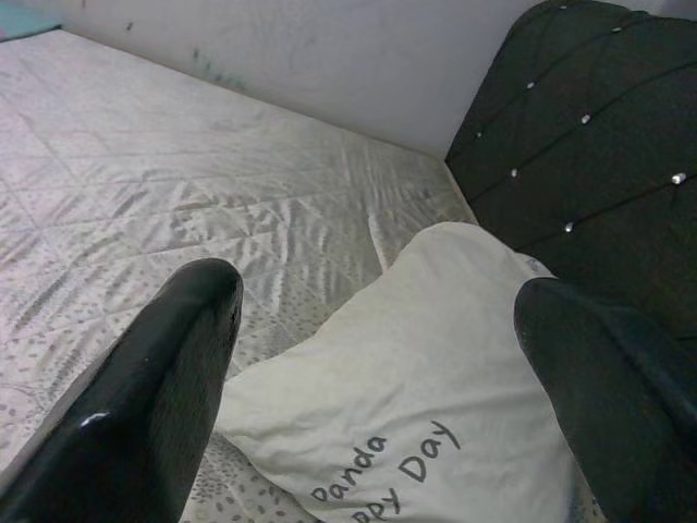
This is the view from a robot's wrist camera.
Could you estimate how far the spot at pixel x=406, y=359 is from the camera? 47.5 centimeters
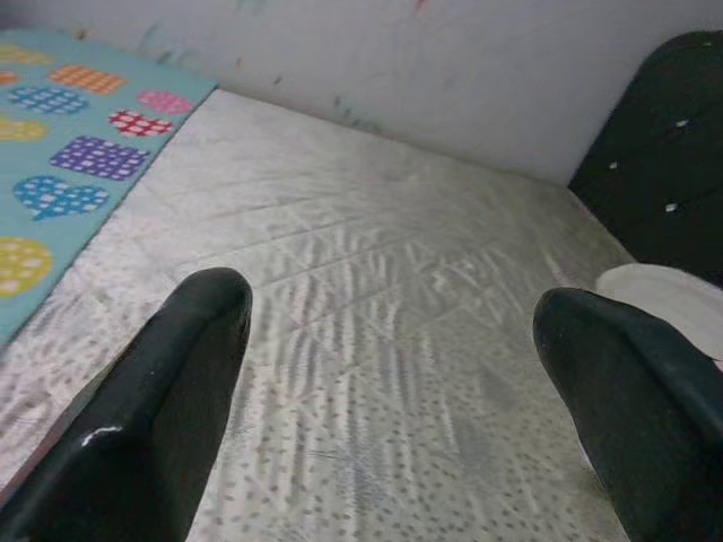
Could you estimate how far the spot at pixel x=555, y=236 is from the camera? 125.4 centimeters
